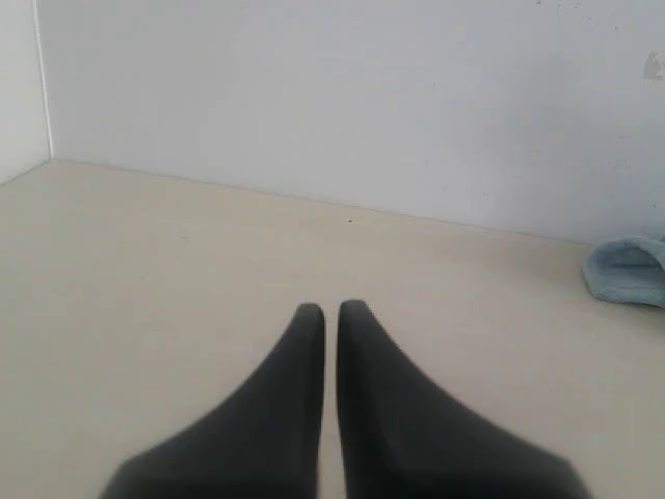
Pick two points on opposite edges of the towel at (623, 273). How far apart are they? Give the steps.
Physical size ≈ 7.5 cm
Endpoints: (623, 238), (623, 303)
Size in the image = 303 - 238 = 65 px
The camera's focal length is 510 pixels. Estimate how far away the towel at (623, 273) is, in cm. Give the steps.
Depth = focal length * physical size / size in the image = 510 * 7.5 / 65 = 58.8 cm
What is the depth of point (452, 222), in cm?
68.8
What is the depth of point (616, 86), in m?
0.590
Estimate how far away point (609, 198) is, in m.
0.652
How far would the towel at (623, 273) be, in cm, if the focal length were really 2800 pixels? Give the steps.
Depth = focal length * physical size / size in the image = 2800 * 7.5 / 65 = 323.1 cm
